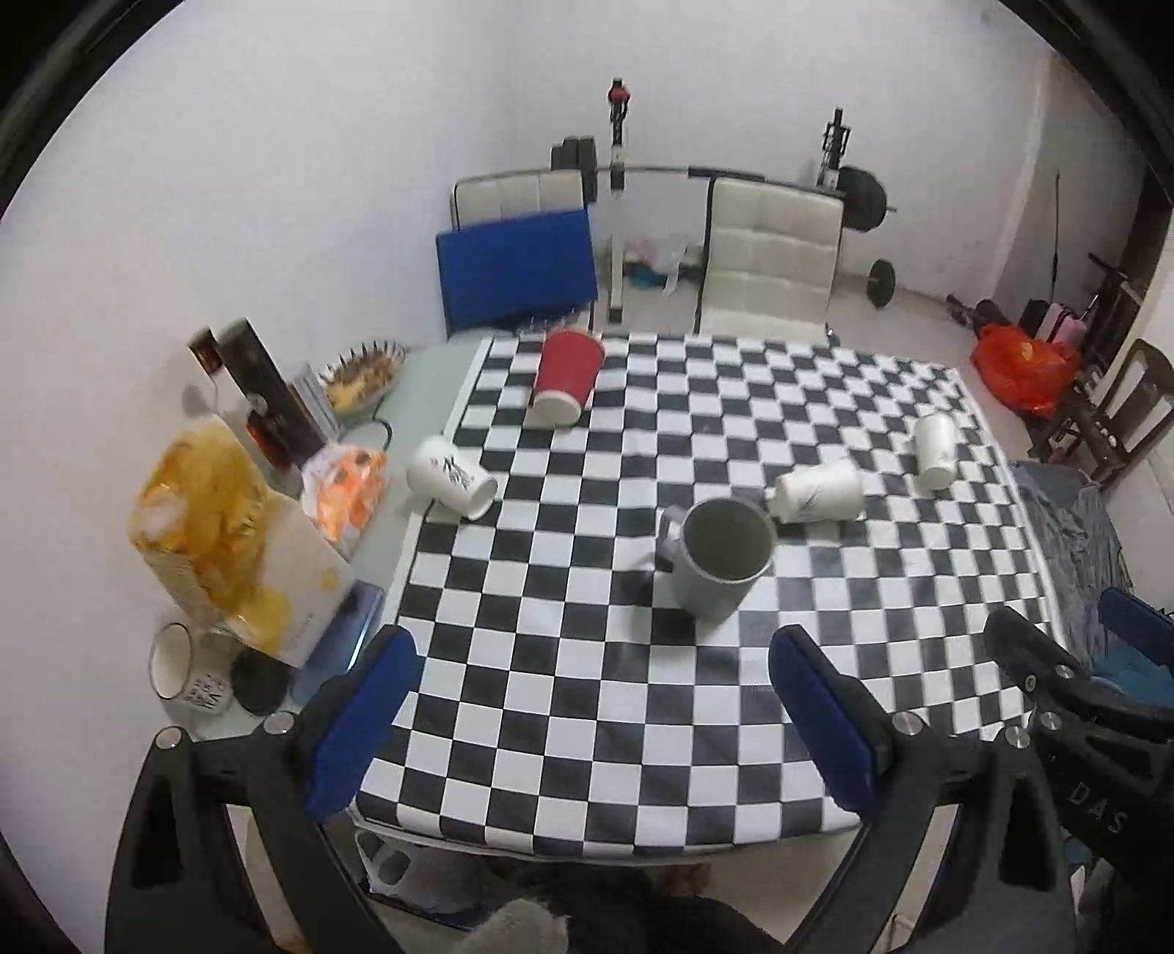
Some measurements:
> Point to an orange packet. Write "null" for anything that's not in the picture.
column 345, row 485
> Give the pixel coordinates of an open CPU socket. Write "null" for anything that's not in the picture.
null
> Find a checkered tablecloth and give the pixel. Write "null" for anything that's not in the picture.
column 588, row 698
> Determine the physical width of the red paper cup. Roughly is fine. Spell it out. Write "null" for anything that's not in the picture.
Seventy-seven millimetres.
